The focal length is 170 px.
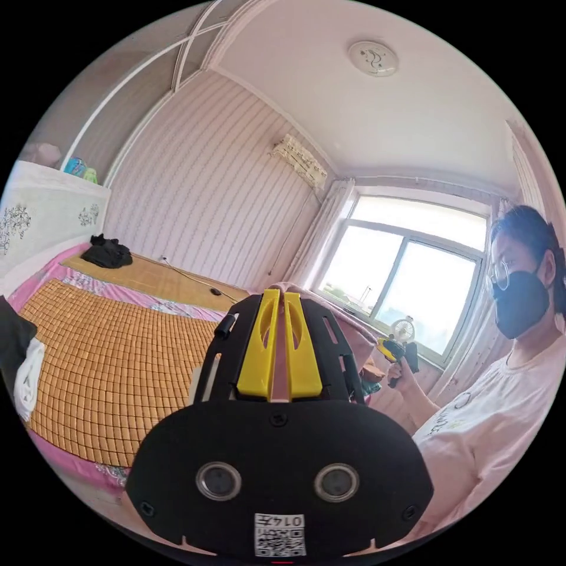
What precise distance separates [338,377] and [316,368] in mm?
11

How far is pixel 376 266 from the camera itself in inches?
89.53

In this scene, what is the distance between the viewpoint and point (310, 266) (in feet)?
8.520

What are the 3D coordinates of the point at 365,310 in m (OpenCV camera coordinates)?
(1.142, 0.309, 2.232)

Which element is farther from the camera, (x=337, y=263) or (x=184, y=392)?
(x=337, y=263)

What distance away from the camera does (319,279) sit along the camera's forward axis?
108.24 inches

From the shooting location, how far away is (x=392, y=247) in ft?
7.133

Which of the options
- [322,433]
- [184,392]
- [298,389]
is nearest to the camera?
[322,433]

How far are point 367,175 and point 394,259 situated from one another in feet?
4.894

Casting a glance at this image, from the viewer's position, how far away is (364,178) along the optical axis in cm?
228.1

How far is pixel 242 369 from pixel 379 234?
2870 mm

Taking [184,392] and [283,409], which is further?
[184,392]

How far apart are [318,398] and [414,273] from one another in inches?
100.45

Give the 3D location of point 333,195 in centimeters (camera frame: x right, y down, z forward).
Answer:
(82.1, -159.3, 252.0)

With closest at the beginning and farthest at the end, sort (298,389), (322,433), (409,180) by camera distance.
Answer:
1. (322,433)
2. (298,389)
3. (409,180)

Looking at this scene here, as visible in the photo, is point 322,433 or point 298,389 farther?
point 298,389

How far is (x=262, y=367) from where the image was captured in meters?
0.069

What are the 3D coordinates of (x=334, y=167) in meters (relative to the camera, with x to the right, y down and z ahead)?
(0.866, -2.151, 2.431)

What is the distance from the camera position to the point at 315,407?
4.9 cm

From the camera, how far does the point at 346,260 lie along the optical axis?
2.603 meters

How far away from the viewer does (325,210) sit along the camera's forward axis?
100.47 inches

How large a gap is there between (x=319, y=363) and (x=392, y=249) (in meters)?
2.704

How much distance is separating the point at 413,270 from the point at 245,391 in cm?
258.9
